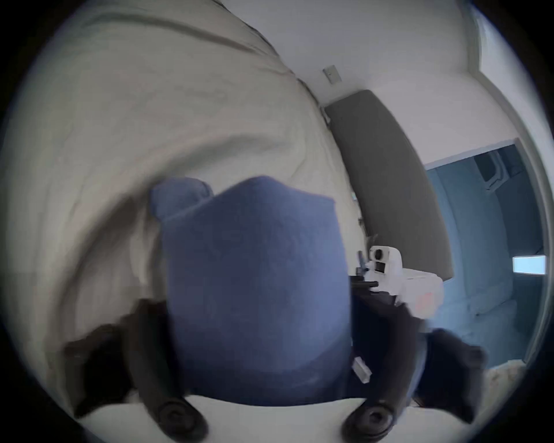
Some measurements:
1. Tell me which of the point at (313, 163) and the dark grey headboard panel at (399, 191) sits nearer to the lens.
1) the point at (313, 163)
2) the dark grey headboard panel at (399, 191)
1
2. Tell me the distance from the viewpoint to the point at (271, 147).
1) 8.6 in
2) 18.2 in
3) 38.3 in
1
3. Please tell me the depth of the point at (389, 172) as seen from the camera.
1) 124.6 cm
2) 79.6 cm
2
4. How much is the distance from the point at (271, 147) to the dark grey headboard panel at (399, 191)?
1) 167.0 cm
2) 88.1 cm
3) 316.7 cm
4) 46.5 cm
2
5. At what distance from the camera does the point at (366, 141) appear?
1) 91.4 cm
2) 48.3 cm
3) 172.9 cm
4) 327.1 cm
1
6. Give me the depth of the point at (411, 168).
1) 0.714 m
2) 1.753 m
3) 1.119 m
1
